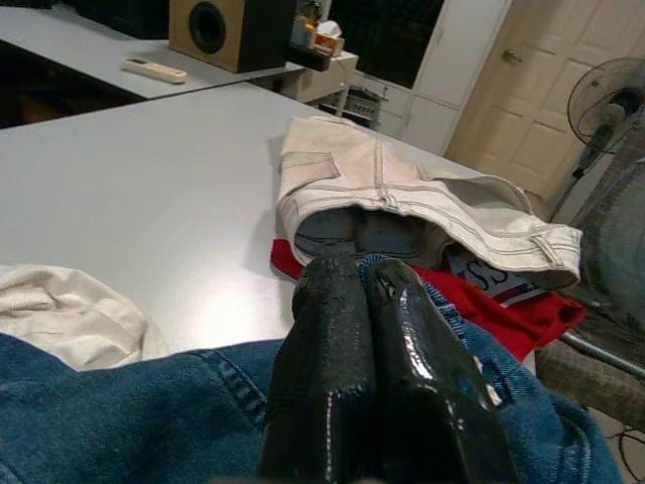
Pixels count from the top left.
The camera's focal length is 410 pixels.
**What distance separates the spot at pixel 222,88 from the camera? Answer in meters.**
About 0.915m

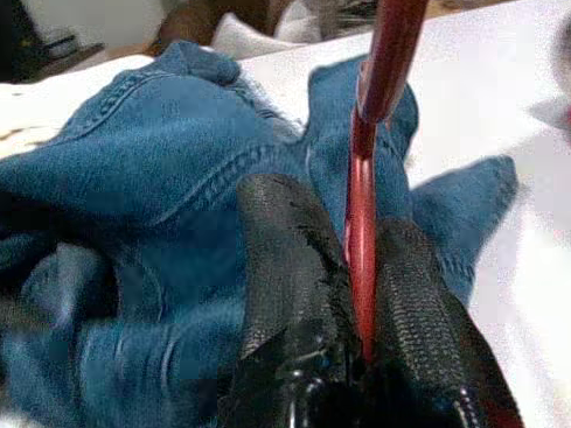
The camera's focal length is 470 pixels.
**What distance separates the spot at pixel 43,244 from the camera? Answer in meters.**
About 0.205m

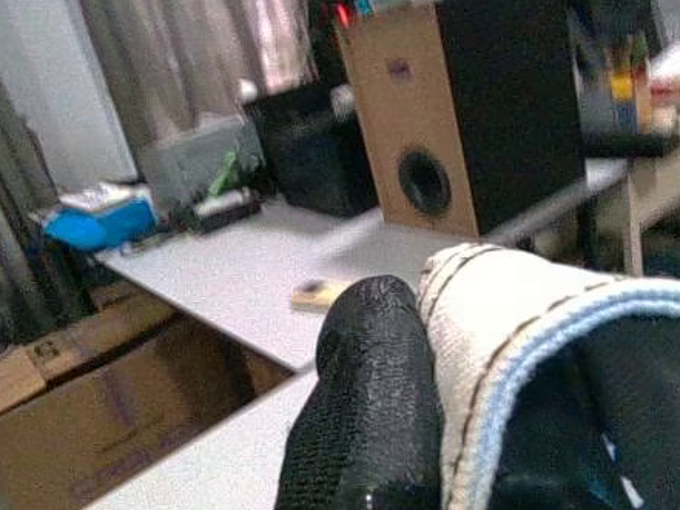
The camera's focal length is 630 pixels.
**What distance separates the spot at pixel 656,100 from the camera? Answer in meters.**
About 1.268m

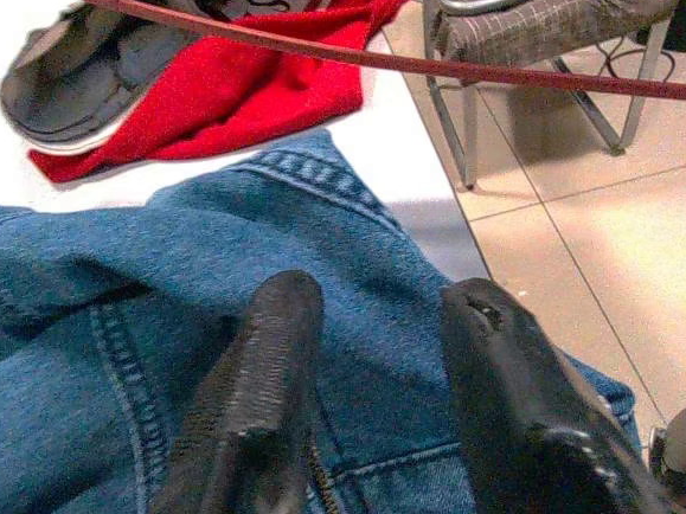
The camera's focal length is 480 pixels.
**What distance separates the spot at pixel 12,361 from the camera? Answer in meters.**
About 0.133m

